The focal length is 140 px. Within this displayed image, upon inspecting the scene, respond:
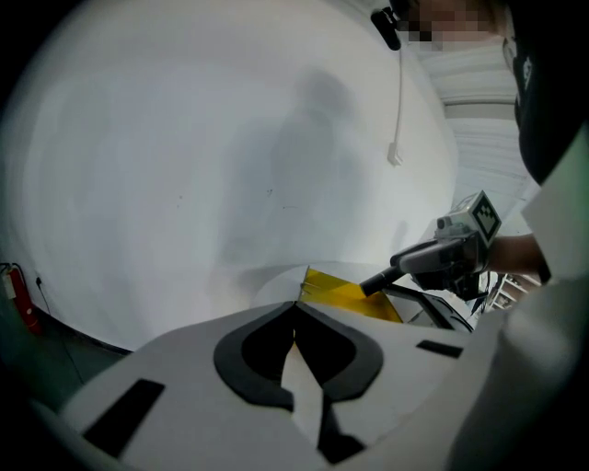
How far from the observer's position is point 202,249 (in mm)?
372

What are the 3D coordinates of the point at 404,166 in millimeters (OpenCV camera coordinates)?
(624, -380, 607)

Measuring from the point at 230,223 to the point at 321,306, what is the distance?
0.361 meters

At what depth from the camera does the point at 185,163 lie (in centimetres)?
28.5

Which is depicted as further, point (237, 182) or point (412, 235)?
point (412, 235)

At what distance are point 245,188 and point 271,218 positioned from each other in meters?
0.121

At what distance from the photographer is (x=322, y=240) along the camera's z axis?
1.748 feet

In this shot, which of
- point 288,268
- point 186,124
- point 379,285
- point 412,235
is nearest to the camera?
point 379,285

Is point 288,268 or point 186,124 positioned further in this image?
point 288,268

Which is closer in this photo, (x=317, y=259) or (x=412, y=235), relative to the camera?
(x=317, y=259)

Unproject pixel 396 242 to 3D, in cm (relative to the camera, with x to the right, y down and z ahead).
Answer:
(67.6, 5.0, 78.7)

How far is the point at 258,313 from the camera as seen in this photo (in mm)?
87

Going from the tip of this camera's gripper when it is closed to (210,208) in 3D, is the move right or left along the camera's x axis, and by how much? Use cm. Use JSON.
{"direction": "left", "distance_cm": 23.7}

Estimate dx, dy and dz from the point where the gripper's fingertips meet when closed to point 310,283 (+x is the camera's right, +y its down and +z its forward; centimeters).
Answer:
(4.1, 8.2, 25.8)

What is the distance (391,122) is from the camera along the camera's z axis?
0.483 metres

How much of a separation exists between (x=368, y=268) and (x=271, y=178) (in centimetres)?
61.9

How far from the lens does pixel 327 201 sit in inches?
19.14

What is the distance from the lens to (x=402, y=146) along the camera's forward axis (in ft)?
1.830

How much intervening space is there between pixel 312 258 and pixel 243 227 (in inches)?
11.37

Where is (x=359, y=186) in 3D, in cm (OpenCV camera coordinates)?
(27.3, -20.0, 52.2)

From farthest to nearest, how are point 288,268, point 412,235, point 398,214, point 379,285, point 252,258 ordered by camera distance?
point 412,235 > point 398,214 > point 288,268 > point 252,258 > point 379,285

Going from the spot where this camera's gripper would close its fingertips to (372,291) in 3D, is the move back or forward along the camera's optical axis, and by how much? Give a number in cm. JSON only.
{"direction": "forward", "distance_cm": 7.5}

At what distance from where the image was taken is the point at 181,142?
26.2cm

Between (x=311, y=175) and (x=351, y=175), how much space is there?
177mm

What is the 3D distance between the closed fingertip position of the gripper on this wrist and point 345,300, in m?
0.287

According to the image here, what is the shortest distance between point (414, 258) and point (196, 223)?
48.3 cm

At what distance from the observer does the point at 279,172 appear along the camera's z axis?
15.38 inches
